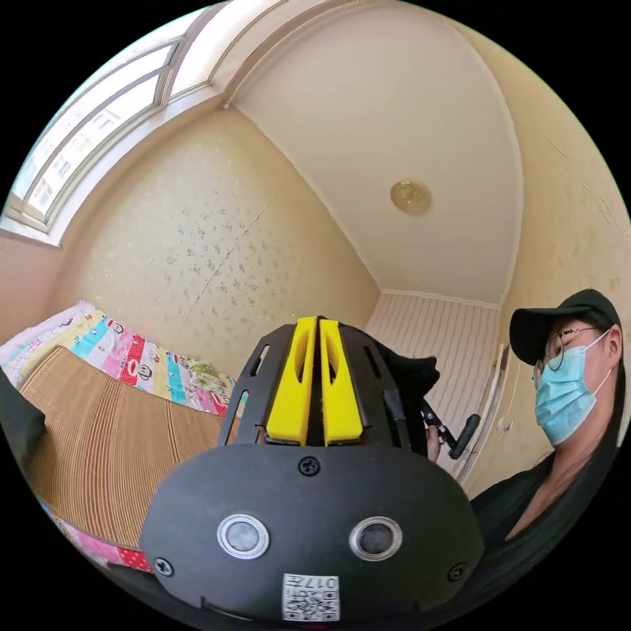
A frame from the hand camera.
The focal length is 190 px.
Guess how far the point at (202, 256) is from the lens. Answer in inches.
About 69.5 inches.
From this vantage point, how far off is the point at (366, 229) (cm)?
Around 286.6 centimeters.
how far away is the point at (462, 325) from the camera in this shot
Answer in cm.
Roughly 283.3 centimeters.
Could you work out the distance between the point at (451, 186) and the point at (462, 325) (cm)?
Roughly 238.1 centimeters.
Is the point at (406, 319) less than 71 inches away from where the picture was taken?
no
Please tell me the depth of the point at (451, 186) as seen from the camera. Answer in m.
I'd say 1.557 meters.
